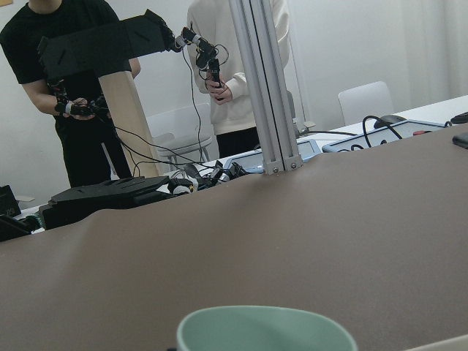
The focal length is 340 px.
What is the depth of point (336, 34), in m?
2.370
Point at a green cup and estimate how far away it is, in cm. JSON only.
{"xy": [224, 328], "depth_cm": 20.1}
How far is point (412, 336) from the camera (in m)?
0.221
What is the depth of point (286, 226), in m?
0.414
